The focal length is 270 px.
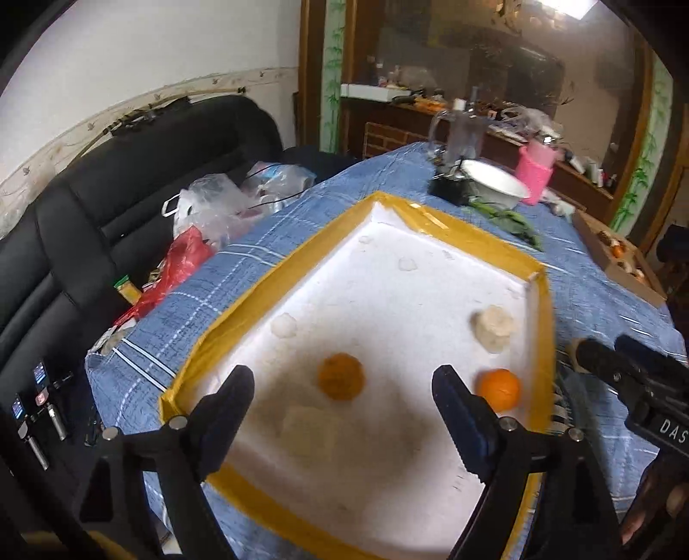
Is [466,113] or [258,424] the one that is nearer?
[258,424]

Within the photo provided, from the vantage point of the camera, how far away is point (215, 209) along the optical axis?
0.59 metres

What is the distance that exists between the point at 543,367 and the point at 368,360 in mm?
149

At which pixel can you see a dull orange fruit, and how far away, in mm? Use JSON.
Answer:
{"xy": [341, 376], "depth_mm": 161}

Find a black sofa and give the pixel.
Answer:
(107, 194)

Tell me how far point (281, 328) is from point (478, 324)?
167mm

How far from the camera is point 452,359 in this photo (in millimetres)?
199

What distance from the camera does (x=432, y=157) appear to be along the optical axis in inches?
20.13

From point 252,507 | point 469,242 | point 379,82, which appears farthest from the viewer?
point 379,82

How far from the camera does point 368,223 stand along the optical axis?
31.3cm

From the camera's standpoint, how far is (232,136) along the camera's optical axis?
820 mm

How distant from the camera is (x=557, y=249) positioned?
13.24 inches

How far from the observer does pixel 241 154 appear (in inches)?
34.57

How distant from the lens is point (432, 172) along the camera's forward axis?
17.82 inches

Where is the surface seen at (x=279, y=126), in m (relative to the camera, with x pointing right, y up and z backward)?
(-0.343, 0.936, -1.211)

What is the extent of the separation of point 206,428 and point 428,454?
144 millimetres

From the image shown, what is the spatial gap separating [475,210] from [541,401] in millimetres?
318

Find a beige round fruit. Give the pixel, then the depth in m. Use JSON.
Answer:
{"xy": [494, 328], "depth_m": 0.193}

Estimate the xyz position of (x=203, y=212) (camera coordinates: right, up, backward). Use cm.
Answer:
(-33.5, 20.5, -55.8)
